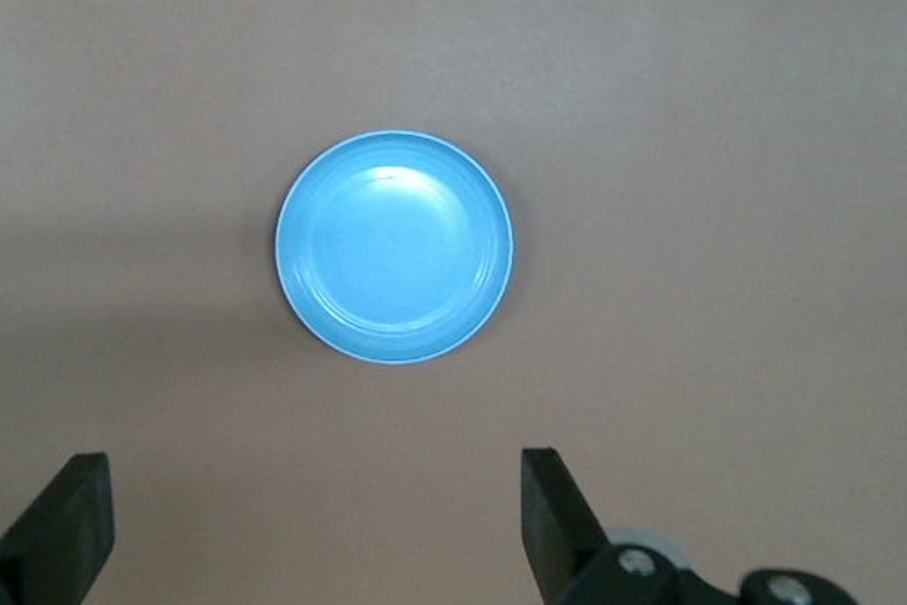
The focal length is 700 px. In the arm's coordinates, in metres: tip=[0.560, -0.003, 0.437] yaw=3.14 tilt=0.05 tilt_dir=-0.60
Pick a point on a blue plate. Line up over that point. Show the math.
Blue plate: at (394, 230)
Where the gripper would land: (369, 231)
Error right in the picture ~ 0.021 m
Error up in the picture ~ 0.001 m
Picture right, in the arm's axes = (cos(yaw), sin(yaw)) = (cos(3.14), sin(3.14)) = (-1.000, 0.002)
Picture up, in the arm's axes = (-sin(yaw), cos(yaw)) = (-0.002, -1.000)
Move = error right * picture right + error up * picture up = 0.021 * (-1.000, 0.002) + 0.001 * (-0.002, -1.000) = (-0.021, -0.001) m
Target = tip + move = (0.560, -0.003) + (-0.021, -0.001) = (0.539, -0.004) m
Distance to move = sqrt((-0.021)**2 + (-0.001)**2) = 0.021 m
Already lined up (within 0.02 m)? 0.021 >= 0.02, so no
